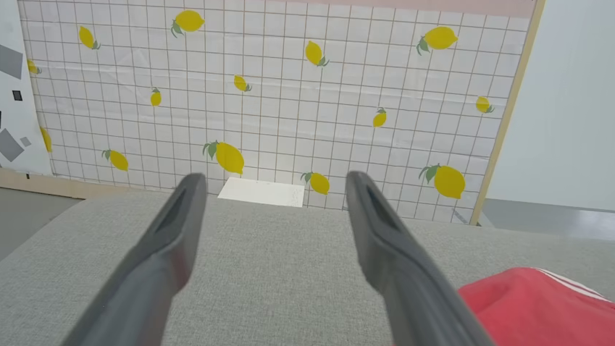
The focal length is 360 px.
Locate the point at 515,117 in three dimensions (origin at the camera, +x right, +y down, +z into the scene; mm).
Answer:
(589, -161, 1071)

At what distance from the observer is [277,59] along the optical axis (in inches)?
33.37

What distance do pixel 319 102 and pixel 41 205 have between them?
90.7cm

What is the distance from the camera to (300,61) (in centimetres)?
84.9

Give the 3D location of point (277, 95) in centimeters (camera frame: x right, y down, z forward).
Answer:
(-7.6, -20.0, 88.4)

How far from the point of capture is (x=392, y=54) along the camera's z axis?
84.0 cm

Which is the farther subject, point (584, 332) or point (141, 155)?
point (141, 155)

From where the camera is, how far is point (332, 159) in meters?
0.956

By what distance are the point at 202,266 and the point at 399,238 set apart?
29.0 centimetres

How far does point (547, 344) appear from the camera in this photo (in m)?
0.245

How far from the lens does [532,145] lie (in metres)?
1.111

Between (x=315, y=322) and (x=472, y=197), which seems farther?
(x=472, y=197)

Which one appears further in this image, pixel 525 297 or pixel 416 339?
pixel 525 297

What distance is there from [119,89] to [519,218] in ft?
4.207

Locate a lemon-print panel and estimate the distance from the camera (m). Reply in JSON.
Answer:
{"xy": [269, 78], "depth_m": 0.867}

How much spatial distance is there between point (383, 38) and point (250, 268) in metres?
0.673

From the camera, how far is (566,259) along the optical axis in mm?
425

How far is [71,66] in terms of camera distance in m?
0.858
